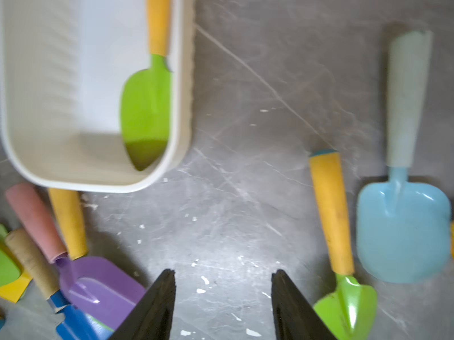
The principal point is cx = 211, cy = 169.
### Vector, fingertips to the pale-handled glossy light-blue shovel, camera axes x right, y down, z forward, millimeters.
166, -17, 77

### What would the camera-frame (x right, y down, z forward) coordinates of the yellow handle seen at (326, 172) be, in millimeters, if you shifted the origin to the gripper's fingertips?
94, -49, 75

